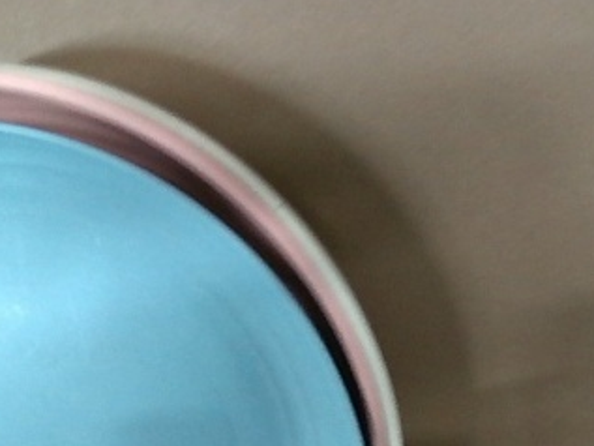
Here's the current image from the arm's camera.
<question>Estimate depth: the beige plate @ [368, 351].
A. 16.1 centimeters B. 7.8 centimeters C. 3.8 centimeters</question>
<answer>A. 16.1 centimeters</answer>
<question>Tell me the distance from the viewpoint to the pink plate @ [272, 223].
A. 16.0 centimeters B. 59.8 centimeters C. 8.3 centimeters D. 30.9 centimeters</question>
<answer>A. 16.0 centimeters</answer>
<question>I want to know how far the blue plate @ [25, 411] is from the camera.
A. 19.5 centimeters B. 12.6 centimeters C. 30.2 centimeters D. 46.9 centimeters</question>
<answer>A. 19.5 centimeters</answer>
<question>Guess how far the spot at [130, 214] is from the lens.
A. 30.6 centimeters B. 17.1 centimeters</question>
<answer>B. 17.1 centimeters</answer>
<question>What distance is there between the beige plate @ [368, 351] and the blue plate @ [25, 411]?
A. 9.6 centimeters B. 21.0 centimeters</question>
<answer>A. 9.6 centimeters</answer>
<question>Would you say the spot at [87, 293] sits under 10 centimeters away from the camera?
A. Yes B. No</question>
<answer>B. No</answer>
